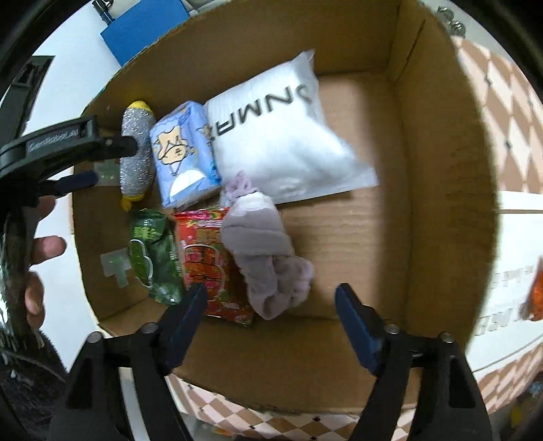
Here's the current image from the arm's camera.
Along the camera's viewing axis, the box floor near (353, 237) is 17.2 cm out.
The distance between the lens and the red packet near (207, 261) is 18.2 cm.
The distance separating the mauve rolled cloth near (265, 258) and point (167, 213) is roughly 16.3 cm.
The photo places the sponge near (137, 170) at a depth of 20.0 cm.
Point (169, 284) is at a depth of 21.6 cm.
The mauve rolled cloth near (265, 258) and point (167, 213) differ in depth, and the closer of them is the mauve rolled cloth near (265, 258).
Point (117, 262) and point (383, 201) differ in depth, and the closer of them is point (383, 201).
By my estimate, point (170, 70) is 12.7 cm from the camera.
